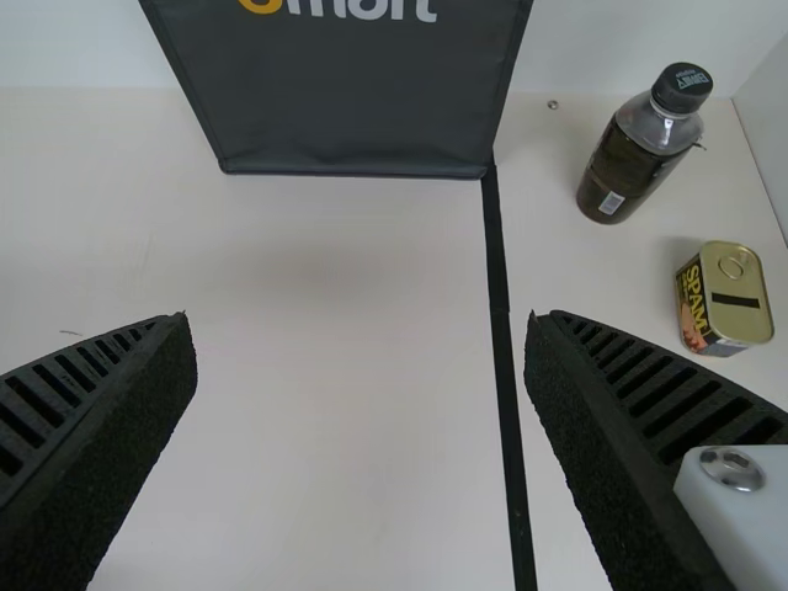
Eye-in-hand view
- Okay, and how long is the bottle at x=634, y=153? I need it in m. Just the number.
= 0.166
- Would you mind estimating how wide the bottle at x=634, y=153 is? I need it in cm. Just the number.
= 7.2
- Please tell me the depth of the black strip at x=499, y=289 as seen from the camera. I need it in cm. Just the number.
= 48.3
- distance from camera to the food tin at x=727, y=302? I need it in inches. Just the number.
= 16.9
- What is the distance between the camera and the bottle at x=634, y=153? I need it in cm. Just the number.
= 42.7
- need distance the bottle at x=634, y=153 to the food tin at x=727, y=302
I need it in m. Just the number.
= 0.157
